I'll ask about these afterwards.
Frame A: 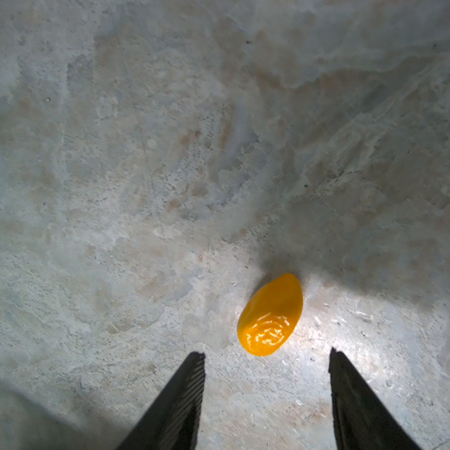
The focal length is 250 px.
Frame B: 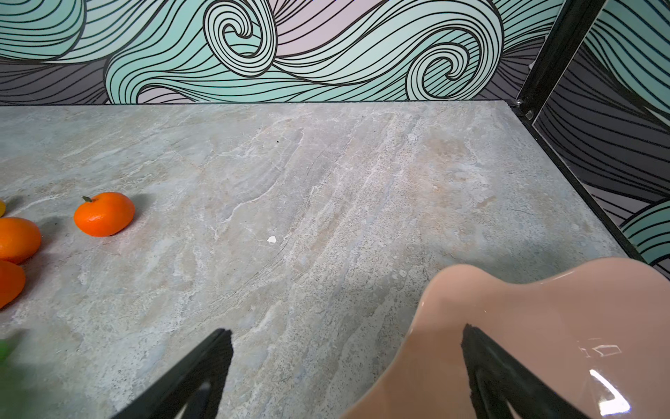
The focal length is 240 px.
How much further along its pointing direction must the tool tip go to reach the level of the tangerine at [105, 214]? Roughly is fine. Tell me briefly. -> 13 centimeters in the pointing direction.
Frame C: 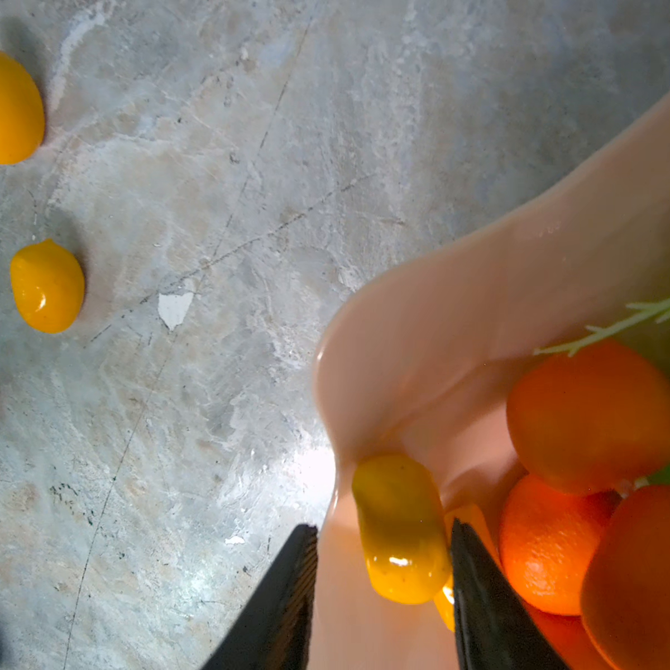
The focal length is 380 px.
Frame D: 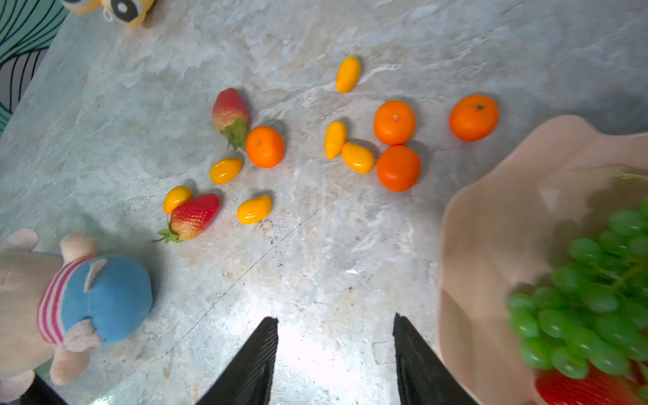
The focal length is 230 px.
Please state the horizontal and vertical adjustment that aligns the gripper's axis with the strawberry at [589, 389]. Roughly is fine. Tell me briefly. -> Needs 18 centimeters right and 9 centimeters down to point at the strawberry at [589, 389].
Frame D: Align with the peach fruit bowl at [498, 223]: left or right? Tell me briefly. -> For the peach fruit bowl at [498, 223], it's right.
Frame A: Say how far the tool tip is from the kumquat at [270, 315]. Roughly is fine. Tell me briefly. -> Something like 2 centimeters.
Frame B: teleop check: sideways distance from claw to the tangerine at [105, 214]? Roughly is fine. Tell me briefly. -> Roughly 22 centimeters left for the tangerine at [105, 214].
